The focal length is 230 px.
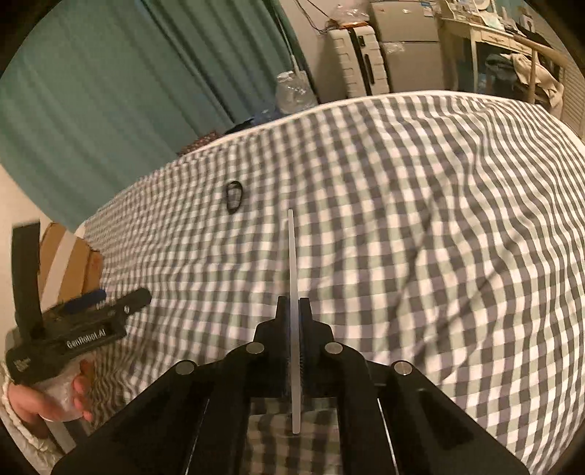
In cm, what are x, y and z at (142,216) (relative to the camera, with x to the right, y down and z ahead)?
(-26.5, -5.2, 33.0)

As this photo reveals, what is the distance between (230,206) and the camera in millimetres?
252

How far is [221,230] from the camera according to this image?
0.240 m

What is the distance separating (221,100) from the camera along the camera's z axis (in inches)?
62.84

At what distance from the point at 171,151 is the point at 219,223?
128.7cm

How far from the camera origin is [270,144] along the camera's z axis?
0.261 m

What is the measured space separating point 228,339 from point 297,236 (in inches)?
4.18

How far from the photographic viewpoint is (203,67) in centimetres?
130.9

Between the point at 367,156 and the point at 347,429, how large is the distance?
208 mm

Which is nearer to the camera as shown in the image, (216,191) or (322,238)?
(322,238)

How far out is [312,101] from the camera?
3.833ft

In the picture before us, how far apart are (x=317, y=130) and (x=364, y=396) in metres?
0.249

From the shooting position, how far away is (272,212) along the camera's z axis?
22.2 centimetres

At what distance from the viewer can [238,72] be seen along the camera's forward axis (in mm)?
1400

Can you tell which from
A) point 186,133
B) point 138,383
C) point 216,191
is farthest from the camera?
point 186,133

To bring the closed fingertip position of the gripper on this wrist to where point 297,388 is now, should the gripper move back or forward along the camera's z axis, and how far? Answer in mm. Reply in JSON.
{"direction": "back", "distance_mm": 37}

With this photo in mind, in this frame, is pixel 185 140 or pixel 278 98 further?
pixel 185 140

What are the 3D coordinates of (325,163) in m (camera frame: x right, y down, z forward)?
(0.033, -0.083, 0.217)

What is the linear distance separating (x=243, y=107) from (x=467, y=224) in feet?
6.752

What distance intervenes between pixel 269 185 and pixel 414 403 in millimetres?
234

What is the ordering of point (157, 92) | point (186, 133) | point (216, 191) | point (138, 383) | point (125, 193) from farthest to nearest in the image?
point (186, 133) > point (157, 92) > point (125, 193) > point (216, 191) > point (138, 383)

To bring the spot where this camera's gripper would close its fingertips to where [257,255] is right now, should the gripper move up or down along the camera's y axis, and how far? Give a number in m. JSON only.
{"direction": "up", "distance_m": 0.028}

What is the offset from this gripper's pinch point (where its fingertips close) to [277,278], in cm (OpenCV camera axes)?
(-1.3, -0.9, 5.3)

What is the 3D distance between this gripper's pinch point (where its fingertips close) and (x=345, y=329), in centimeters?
4.4

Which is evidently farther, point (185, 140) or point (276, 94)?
point (185, 140)

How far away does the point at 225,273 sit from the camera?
0.207m

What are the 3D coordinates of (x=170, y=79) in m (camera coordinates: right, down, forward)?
(-0.918, -1.245, 1.153)
